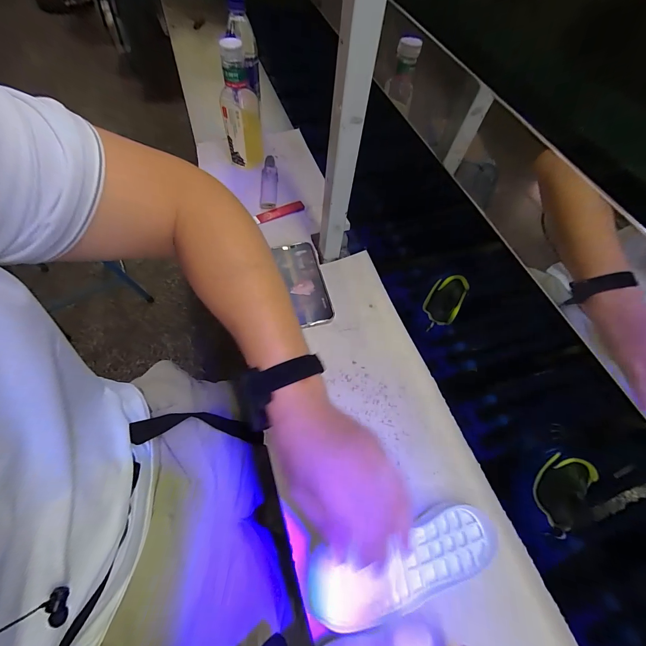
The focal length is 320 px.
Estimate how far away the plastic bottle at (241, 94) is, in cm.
59.1
